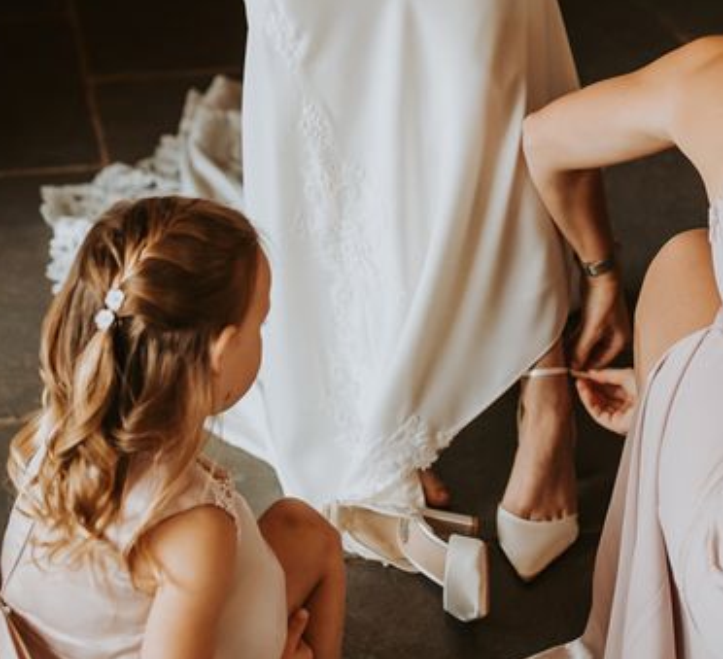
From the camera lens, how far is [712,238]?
1.77m

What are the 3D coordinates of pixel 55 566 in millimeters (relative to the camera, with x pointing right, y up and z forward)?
(-283, -220, 1720)

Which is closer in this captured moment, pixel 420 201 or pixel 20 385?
pixel 420 201

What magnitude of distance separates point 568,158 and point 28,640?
0.82m

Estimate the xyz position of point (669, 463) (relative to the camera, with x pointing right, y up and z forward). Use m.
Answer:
(0.31, -0.14, 1.82)

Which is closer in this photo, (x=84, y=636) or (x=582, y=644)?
(x=84, y=636)

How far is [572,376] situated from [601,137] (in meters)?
0.49

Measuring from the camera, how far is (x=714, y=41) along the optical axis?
184 cm

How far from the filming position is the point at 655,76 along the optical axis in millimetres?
1886

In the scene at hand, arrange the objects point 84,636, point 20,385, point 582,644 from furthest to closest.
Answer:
point 20,385 → point 582,644 → point 84,636

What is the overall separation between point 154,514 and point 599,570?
2.01 feet

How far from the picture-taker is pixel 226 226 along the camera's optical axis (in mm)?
1683

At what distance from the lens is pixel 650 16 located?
436cm

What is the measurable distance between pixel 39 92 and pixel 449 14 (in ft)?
6.39

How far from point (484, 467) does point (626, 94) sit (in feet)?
2.65

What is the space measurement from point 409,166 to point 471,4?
0.72 ft

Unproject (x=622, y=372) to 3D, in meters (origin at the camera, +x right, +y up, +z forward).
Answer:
(0.34, -0.06, 2.35)

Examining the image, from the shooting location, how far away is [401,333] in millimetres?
2351

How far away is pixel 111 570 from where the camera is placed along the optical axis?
1708mm

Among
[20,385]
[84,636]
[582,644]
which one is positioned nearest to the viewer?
[84,636]

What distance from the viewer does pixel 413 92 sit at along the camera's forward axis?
2284mm

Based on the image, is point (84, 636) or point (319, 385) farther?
point (319, 385)

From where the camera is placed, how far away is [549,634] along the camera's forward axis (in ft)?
7.28
